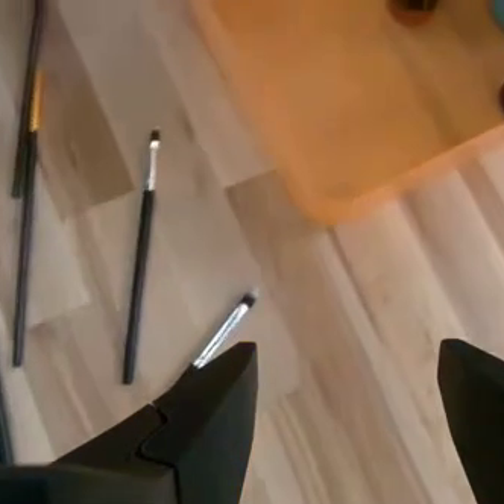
Operator: After spinning the image half a turn, is the orange tray at <345, 105> on the right-hand side?
Robot: no
Operator: To slide the orange tray at <345, 105> toward the centre of the photo, which side of it should you push on, left or right?
Robot: right
